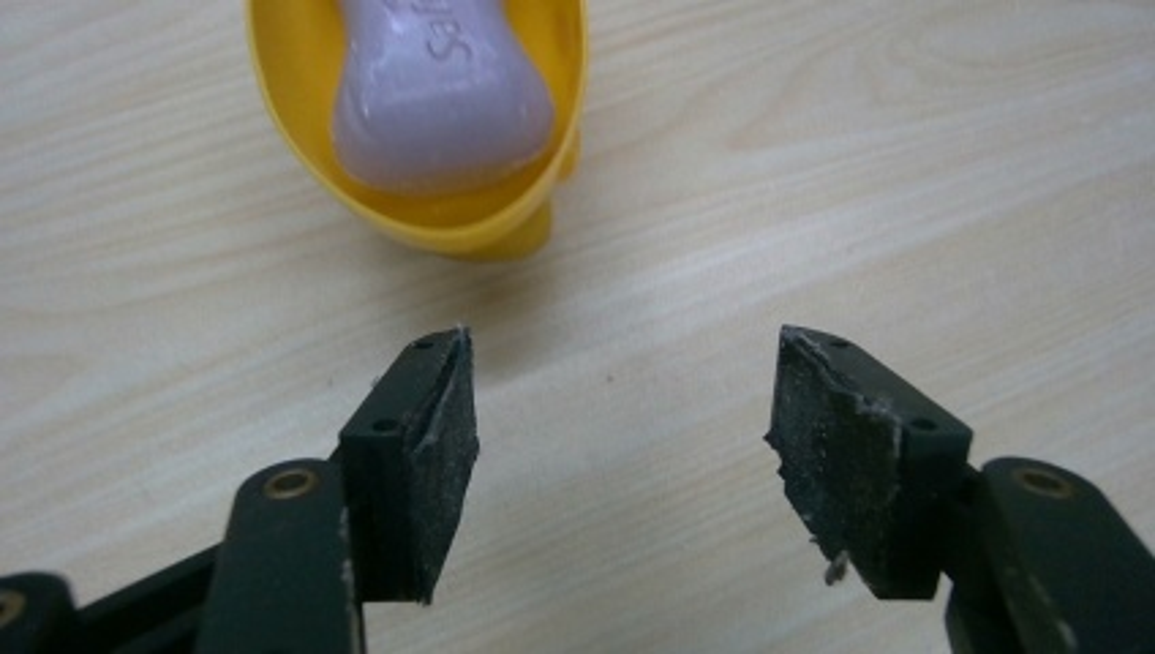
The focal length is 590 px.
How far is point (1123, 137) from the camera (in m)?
0.21
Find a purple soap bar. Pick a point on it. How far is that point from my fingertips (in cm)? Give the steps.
Where the fingertips would meet: pixel (628, 366), depth ≈ 11.4 cm
Purple soap bar: pixel (442, 115), depth ≈ 12.2 cm
Forward = object depth − fingertip depth = 12.2 − 11.4 = 0.8 cm
Right of the fingertips ≈ -3.8 cm
Down from the fingertips ≈ -5.1 cm
Total distance = √(forward² + right² + down²) = √(0.8² + (-3.8)² + (-5.1)²) = 6.4 cm
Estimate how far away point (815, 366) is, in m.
0.09
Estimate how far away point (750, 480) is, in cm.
15.9
